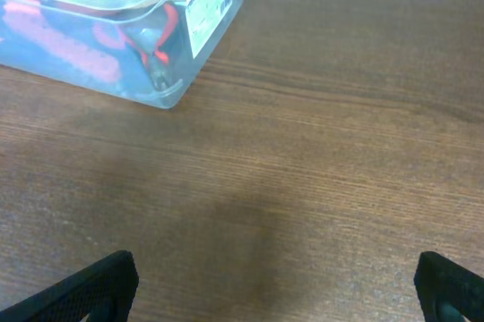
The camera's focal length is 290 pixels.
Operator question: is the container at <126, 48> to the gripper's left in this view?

yes

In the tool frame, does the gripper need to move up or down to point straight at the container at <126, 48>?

You'd move up.

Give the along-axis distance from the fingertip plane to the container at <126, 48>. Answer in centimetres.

13.3 centimetres from the fingertips.

